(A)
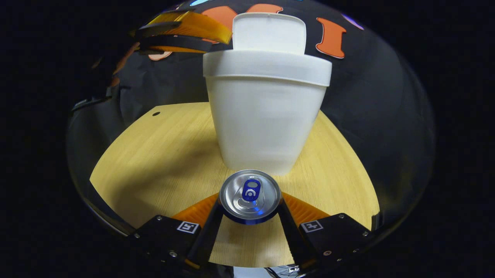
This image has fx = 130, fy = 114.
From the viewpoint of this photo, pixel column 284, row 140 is twenty-one centimetres away.
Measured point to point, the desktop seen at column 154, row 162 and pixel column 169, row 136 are fourteen centimetres apart.
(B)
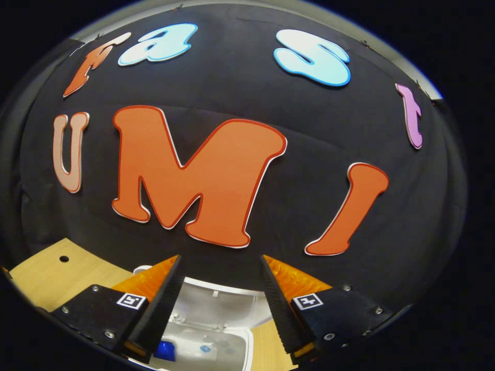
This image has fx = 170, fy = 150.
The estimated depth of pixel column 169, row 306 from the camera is eight centimetres.
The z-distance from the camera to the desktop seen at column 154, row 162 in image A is thirty centimetres.
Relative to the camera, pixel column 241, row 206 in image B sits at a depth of thirty-one centimetres.
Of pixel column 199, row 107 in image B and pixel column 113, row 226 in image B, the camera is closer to pixel column 199, row 107 in image B.
